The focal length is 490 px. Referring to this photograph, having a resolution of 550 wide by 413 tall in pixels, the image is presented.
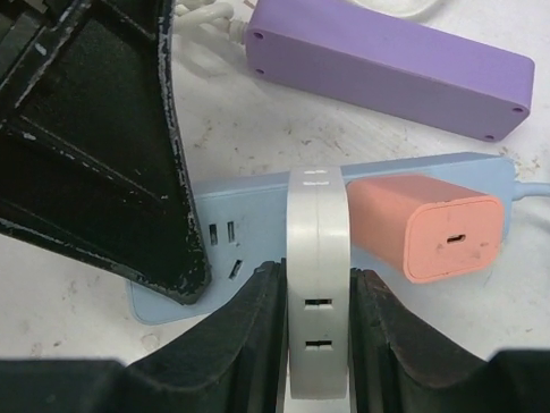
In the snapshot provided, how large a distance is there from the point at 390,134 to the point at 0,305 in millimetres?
239

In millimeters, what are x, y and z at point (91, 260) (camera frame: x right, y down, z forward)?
(-52, 16, 148)

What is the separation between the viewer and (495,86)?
250 mm

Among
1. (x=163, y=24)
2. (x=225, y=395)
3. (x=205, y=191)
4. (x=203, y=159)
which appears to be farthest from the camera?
(x=203, y=159)

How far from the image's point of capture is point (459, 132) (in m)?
0.291

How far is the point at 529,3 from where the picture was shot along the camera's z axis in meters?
0.321

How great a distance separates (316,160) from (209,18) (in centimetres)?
9.9

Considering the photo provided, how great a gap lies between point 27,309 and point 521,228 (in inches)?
11.07

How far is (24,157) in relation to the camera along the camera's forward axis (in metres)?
0.130

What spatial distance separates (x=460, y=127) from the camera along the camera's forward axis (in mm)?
287

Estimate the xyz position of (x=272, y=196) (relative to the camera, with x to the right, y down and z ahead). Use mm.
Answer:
(0, -3, 175)

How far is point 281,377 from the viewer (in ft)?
0.431

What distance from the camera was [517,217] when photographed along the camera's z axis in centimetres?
28.1

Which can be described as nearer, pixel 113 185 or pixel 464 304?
pixel 113 185

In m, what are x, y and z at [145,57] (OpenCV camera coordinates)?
(-0.034, -0.040, 0.137)

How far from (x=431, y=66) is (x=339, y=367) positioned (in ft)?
0.591

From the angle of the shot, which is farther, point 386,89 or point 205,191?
point 386,89

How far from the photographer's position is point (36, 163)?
0.436 feet

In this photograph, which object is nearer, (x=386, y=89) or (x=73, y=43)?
(x=73, y=43)

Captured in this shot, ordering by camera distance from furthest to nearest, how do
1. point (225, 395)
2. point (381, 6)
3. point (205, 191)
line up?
point (381, 6)
point (205, 191)
point (225, 395)

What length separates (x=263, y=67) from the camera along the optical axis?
11.50 inches

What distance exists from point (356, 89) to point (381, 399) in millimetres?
229

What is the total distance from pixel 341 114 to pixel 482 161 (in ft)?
0.399
